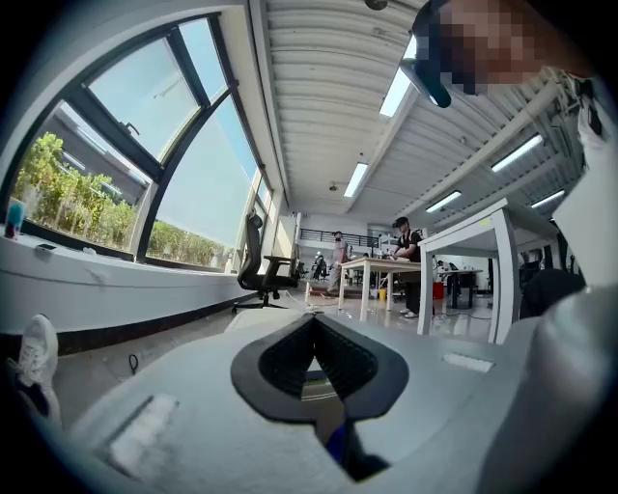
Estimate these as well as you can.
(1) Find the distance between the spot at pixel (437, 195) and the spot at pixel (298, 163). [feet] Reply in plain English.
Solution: Going straight from the spot at pixel (437, 195) to the spot at pixel (298, 163) covers 11.6 ft.
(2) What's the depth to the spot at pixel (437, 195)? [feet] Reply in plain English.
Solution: The camera sees the spot at pixel (437, 195) at a depth of 9.8 ft.
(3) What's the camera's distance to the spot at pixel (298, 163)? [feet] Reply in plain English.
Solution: Along the camera's viewing axis, the spot at pixel (298, 163) is 9.7 ft out.
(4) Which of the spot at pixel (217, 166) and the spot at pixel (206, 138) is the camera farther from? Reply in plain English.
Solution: Given the spot at pixel (217, 166) and the spot at pixel (206, 138), the farther one from the lens is the spot at pixel (217, 166).
